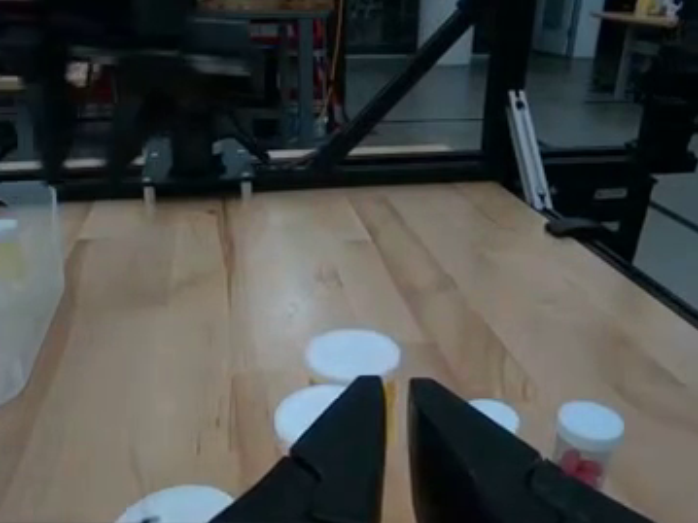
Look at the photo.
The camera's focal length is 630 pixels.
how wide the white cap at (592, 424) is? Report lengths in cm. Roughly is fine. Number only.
3
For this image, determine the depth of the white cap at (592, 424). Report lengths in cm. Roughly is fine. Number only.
26
